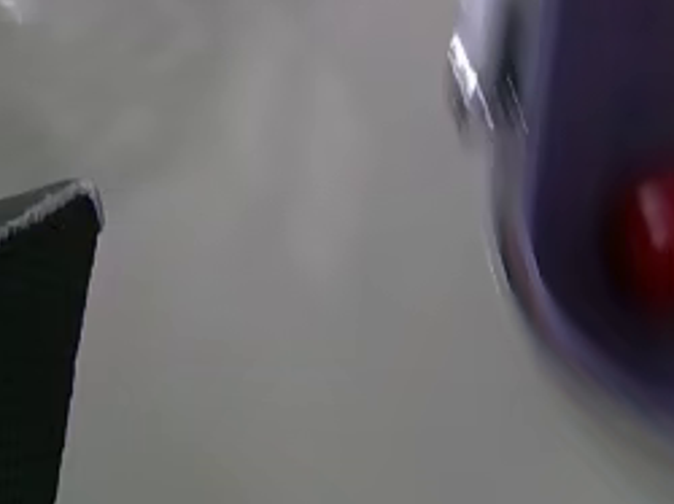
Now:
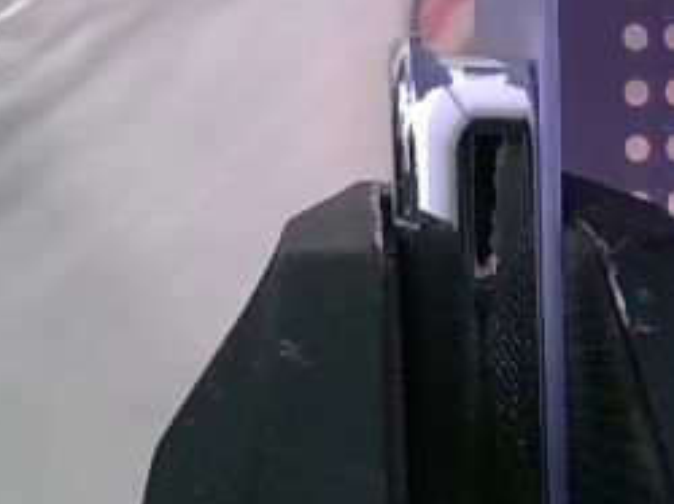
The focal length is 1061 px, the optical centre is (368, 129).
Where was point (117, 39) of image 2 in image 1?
[312, 38]
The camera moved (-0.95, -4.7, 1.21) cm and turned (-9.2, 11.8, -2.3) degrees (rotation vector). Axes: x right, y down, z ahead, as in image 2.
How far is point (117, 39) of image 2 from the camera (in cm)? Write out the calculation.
Same point in image 1: (312, 38)
Lens distortion: small
With the camera's turn undone = (312, 38) rotated by (9.2, -11.8, 2.3) degrees = (90, -151)
Shift in y = -151 - 39 = -190 px
Pixels from centre = -151 - 129 = -280 px
Depth = (focal length · move down - pixels from centre · move ahead) / shift = (1061 · (-4.7) - (-280) · 1.21) / (-190) = (-4986.7 - (-338.8)) / (-190) = -4647.9 / (-190) = 24.5 cm
